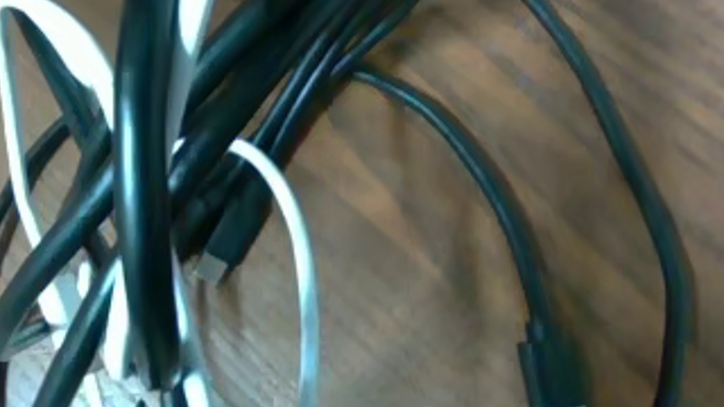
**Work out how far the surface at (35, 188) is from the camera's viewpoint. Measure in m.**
0.220 m

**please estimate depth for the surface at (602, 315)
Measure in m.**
0.198 m

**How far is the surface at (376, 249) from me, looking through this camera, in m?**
0.207 m

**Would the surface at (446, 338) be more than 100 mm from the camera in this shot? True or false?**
True

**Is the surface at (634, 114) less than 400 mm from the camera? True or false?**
True

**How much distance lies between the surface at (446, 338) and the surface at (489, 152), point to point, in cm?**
5.3 cm

